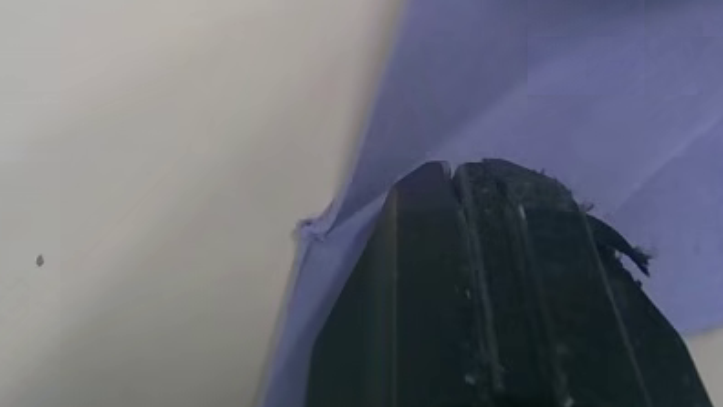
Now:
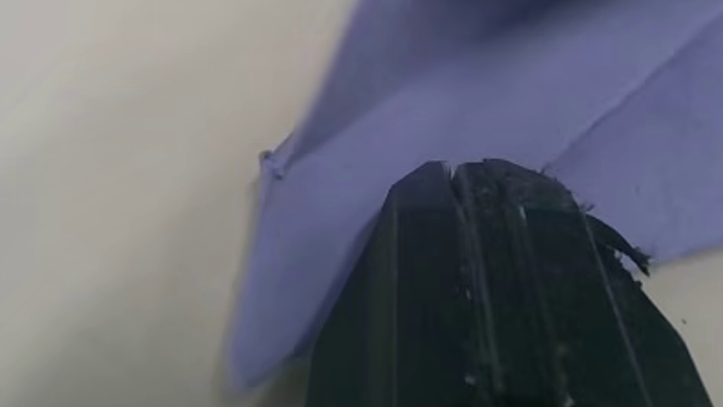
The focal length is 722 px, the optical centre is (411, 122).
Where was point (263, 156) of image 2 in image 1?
[303, 223]
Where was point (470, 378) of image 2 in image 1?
on the gripper
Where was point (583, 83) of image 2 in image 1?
[628, 145]
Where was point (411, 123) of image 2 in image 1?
hidden
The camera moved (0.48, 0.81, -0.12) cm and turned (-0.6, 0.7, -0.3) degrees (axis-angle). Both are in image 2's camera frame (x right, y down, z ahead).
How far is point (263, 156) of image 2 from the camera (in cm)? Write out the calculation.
Same point in image 1: (303, 223)
Lens distortion: small
Without the rotation = (303, 223) rotated by (0.6, -0.7, 0.3) degrees = (294, 215)
Shift in y = 215 − 156 = 59 px
Pixels from centre = 215 − 122 = 93 px
Depth = (focal length × move down − pixels from centre × move ahead) / shift = (722 × 0.81 − 93 × (-0.12)) / 59 = (584.82 − (-11.16)) / 59 = 595.98 / 59 = 10.1 cm
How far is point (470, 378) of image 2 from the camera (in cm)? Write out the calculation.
Same point in image 1: it moves with the camera, so can't triangulate
Depth ≈ 5.8 cm
